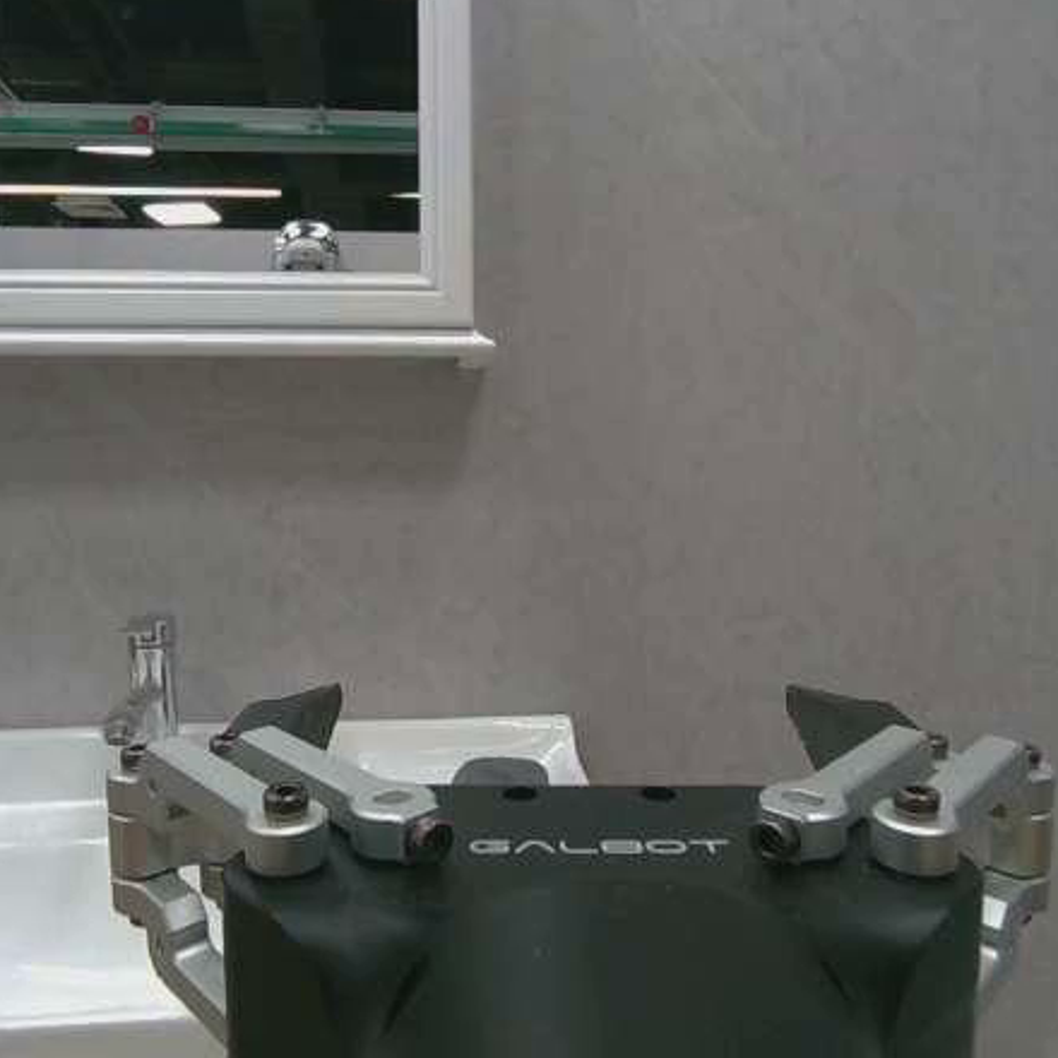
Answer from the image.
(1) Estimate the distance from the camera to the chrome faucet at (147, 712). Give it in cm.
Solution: 85.5 cm.
